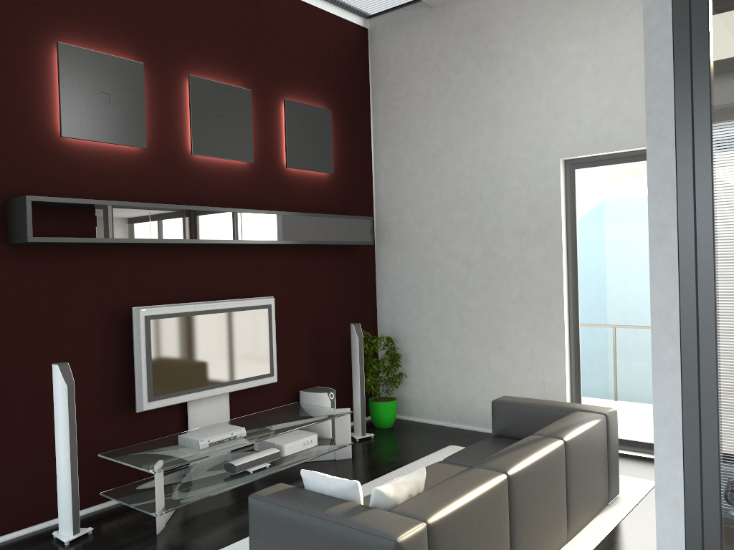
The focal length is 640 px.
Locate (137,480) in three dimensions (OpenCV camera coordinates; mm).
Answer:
(-1808, 1621, 5017)

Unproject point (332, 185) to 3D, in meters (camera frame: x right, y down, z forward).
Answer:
(-0.37, -0.97, 6.84)

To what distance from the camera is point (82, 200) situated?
4394 millimetres

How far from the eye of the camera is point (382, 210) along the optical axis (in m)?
7.32

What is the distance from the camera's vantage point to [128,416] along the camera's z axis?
4.96m

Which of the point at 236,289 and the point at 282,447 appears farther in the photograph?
the point at 236,289

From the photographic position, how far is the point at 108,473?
4.83 metres

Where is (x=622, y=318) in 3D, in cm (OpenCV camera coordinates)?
(232, 39, 576)

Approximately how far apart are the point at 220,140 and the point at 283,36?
1438 mm

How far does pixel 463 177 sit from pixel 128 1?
3501mm

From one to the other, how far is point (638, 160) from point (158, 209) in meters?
4.10

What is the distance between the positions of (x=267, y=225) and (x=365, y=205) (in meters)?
1.83

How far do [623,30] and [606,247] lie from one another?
1.91 metres

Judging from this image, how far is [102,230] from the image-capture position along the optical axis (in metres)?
4.51

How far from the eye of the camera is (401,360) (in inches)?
284

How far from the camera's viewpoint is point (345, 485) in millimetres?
3008

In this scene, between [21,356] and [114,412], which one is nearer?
[21,356]

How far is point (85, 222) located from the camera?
4.72 meters

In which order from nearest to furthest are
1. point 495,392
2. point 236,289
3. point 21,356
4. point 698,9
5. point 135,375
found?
point 698,9 < point 21,356 < point 135,375 < point 236,289 < point 495,392

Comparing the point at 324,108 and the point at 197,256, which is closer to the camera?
the point at 197,256

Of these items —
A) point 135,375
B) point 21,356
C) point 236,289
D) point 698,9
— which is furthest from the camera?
point 236,289

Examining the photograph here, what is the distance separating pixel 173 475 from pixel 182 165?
100 inches

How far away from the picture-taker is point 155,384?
493 cm
